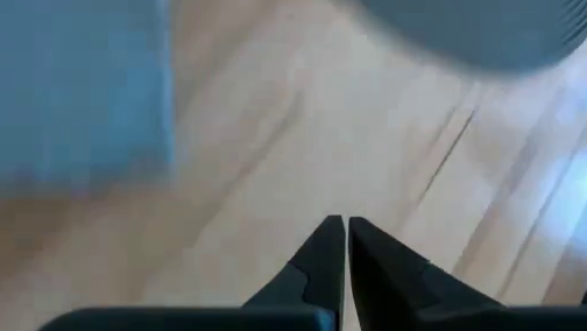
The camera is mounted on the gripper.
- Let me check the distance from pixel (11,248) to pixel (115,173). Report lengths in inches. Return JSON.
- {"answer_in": 1.3}
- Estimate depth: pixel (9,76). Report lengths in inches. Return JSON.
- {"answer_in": 4.2}
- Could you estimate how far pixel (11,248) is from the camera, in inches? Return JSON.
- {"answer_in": 4.2}
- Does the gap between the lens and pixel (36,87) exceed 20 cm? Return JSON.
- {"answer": false}
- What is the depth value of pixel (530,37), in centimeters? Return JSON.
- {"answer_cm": 22.4}
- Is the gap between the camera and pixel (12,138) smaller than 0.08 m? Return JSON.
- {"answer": false}
